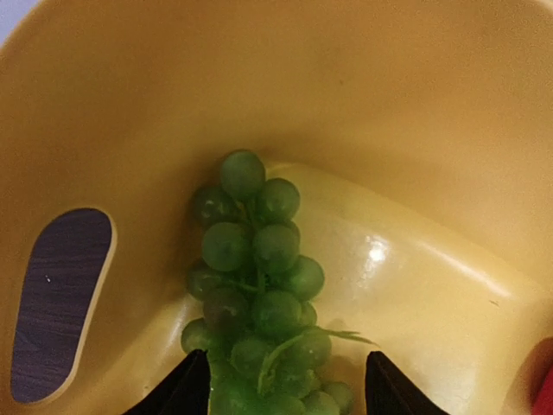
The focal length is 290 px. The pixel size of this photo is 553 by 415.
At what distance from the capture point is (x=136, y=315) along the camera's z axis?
0.110m

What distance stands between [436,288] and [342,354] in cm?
5.6

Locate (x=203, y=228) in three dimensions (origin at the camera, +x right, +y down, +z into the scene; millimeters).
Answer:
(-33, 5, 115)

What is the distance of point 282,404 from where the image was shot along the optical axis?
92mm

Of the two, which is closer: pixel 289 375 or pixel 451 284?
pixel 289 375

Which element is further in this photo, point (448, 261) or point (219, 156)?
point (448, 261)

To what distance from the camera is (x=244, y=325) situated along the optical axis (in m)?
0.103

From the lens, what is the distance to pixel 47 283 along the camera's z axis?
152mm

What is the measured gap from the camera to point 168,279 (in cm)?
11.9

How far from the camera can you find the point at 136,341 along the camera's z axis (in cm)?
11.7

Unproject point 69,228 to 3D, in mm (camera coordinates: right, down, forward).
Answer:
(-138, 8, 152)

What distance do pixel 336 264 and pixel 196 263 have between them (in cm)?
6.3

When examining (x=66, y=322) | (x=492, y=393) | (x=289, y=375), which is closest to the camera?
(x=289, y=375)

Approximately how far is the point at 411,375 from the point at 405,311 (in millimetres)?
37

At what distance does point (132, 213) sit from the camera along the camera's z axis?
84mm

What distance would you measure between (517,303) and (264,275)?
14.0 centimetres

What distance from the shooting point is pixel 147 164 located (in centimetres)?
7.7

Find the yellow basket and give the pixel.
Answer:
(346, 86)
